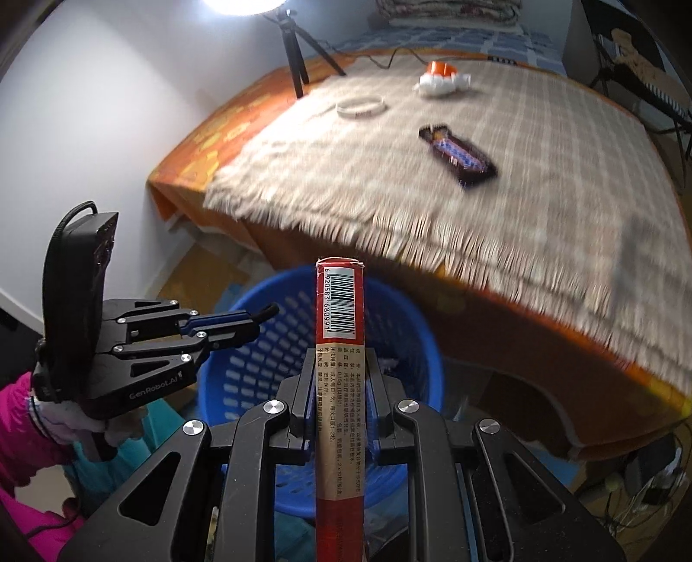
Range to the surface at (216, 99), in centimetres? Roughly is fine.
67 centimetres
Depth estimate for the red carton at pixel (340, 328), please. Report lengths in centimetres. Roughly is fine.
10 centimetres
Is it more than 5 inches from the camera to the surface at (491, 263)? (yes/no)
Yes
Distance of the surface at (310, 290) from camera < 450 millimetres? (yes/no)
Yes
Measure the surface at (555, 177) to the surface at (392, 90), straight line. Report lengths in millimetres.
286 millimetres
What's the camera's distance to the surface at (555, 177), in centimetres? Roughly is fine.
18 centimetres
